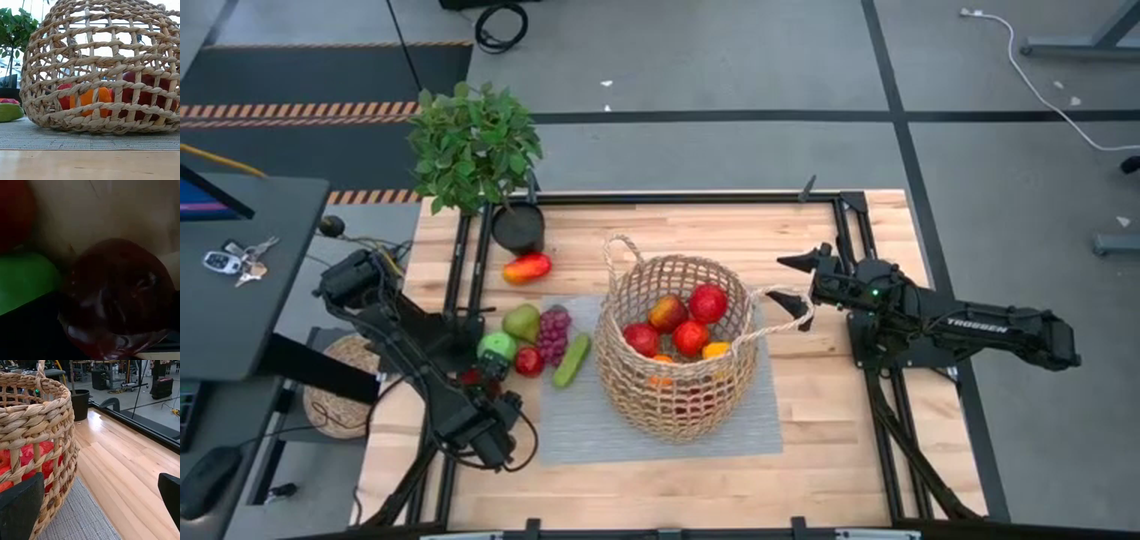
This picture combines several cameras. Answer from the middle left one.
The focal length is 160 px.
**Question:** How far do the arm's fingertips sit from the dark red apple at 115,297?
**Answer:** 2.4 cm.

